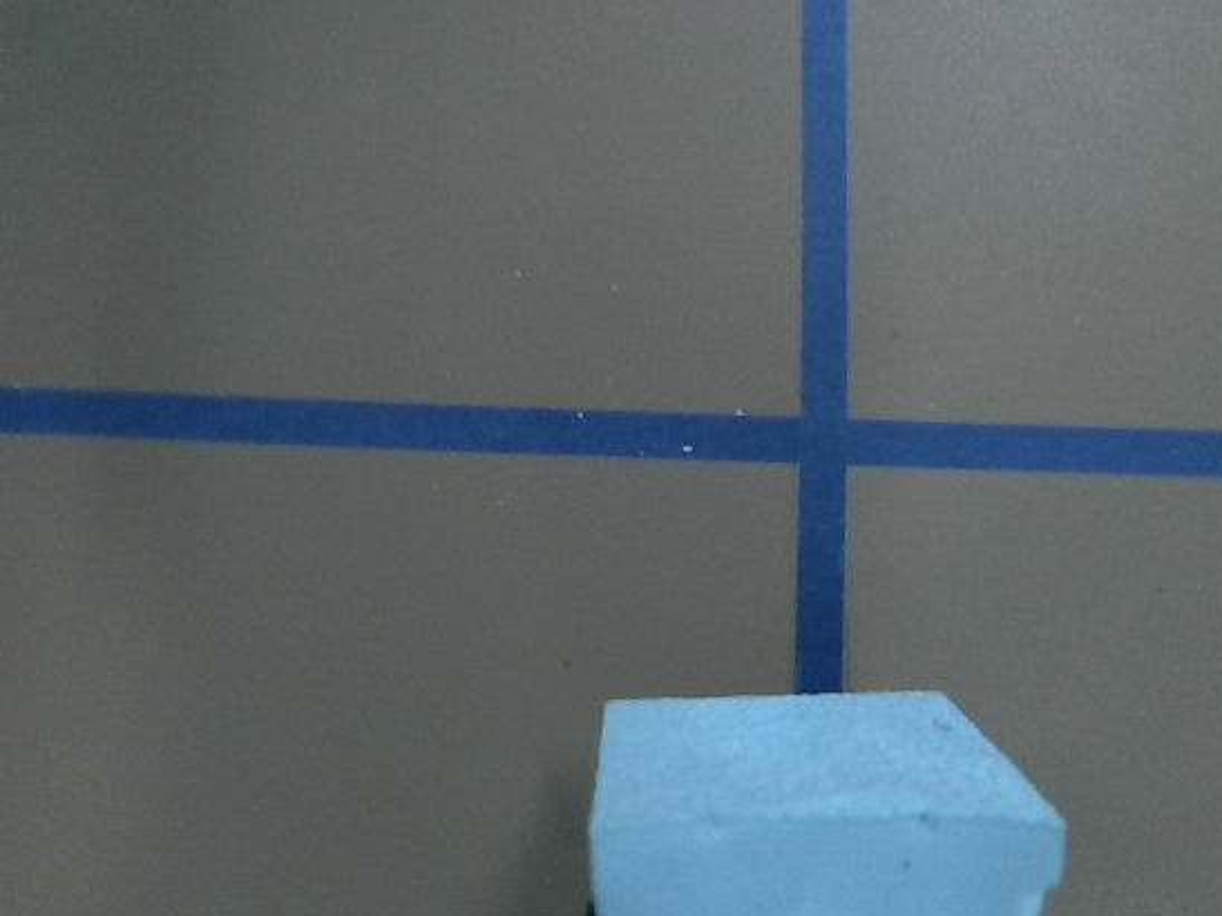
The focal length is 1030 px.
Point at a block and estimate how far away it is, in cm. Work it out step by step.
Pixel: (812, 807)
Edges: (593, 808), (1053, 808)
Size in the image = 1053 − 593 = 460 px
True size ≈ 5.7 cm
Distance = focal length × true size ÷ size in the image = 1030 × 5.7 ÷ 460 = 12.8 cm
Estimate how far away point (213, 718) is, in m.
0.21
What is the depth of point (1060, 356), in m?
0.22
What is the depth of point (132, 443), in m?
0.22
